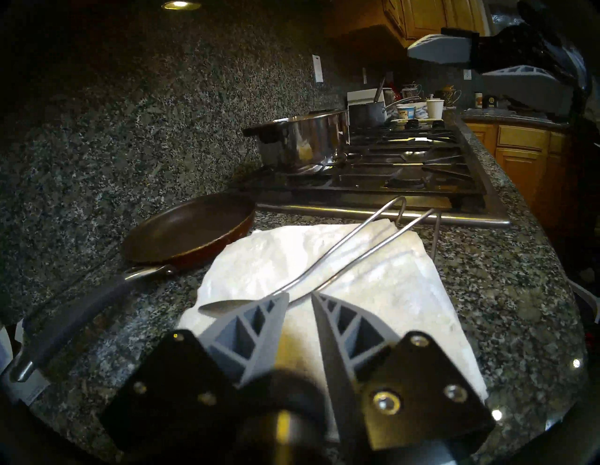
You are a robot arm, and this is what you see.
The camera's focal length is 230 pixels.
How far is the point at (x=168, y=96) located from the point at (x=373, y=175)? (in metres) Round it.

around 0.43 m

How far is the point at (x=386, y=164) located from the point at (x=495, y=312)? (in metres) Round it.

around 0.35 m

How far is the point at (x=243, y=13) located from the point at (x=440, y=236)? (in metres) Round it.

around 0.74 m

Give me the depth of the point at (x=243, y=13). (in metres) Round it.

around 0.52 m

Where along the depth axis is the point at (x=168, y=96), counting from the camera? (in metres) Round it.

around 0.41 m

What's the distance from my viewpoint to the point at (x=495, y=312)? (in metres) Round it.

around 0.16 m

